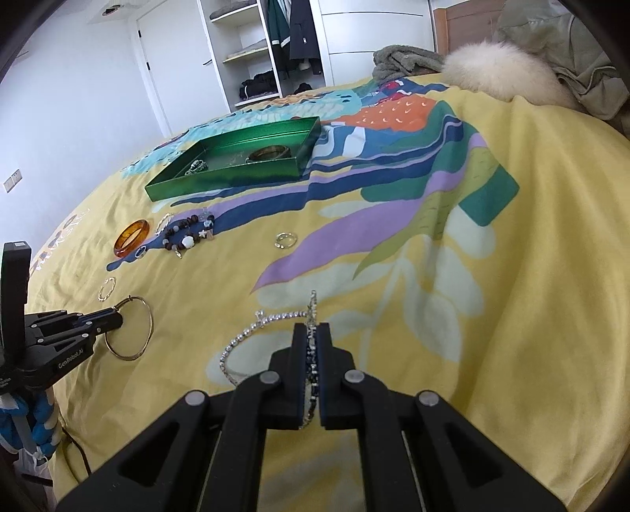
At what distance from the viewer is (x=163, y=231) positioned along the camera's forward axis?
28.2 centimetres

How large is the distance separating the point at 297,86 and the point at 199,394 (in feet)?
6.492

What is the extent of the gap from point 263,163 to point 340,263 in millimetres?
192

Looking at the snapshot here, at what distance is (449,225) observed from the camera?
16.2 centimetres

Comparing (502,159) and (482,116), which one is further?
(482,116)

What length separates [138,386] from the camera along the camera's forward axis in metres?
0.147

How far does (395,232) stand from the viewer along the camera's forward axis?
195mm

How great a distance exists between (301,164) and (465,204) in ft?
0.716

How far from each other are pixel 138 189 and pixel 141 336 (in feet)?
1.501

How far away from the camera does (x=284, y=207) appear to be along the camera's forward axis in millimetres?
265

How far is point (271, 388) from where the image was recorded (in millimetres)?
71

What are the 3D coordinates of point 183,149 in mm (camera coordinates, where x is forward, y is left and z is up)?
(593, 384, 347)

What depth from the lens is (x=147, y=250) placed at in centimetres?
26.9

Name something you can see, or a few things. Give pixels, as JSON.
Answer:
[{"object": "rhinestone chain", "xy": [244, 335]}]

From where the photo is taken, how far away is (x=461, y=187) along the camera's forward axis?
0.173 meters

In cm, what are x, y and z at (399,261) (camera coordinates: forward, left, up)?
(16.8, -6.4, 0.3)

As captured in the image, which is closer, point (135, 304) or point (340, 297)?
point (340, 297)

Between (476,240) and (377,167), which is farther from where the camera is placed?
(377,167)
